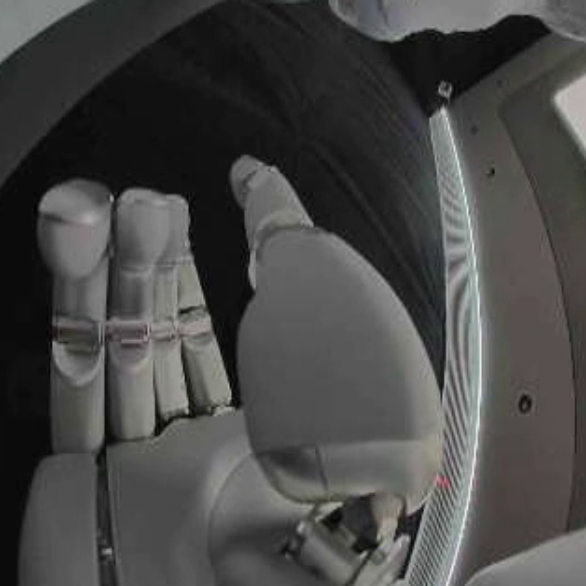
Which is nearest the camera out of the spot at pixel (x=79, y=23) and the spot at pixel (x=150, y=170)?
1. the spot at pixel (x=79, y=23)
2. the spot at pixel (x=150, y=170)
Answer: 1
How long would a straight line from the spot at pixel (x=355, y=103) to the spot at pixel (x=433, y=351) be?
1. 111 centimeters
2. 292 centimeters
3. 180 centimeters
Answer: 1
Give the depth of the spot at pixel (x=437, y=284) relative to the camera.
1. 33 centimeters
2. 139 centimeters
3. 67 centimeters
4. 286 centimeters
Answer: 2
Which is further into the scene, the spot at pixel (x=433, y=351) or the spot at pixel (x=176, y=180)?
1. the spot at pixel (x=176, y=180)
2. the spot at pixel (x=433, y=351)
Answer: 2
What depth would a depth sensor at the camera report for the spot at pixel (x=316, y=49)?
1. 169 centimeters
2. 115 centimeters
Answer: 2
